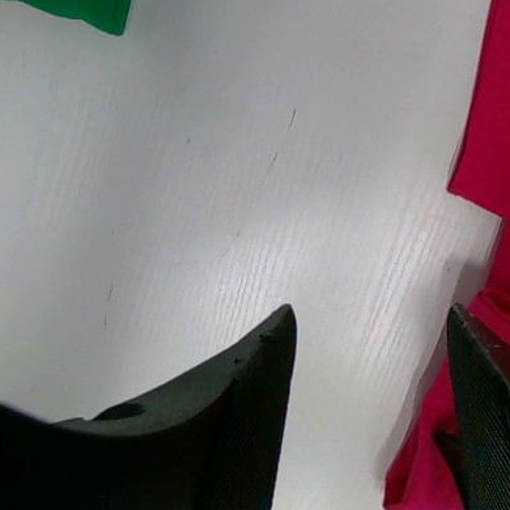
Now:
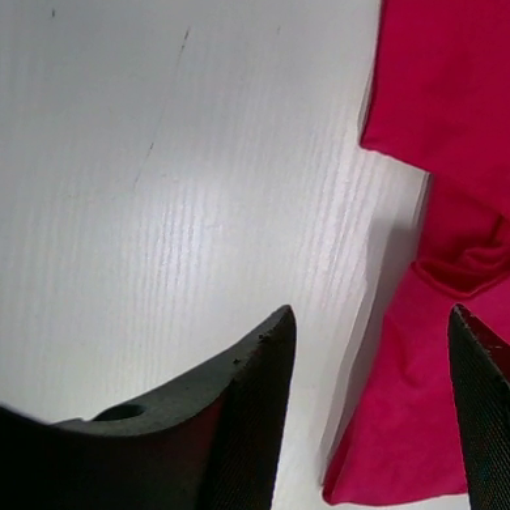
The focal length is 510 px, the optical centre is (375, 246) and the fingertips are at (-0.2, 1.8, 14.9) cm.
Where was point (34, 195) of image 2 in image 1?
[150, 260]
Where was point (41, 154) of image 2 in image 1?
[160, 233]
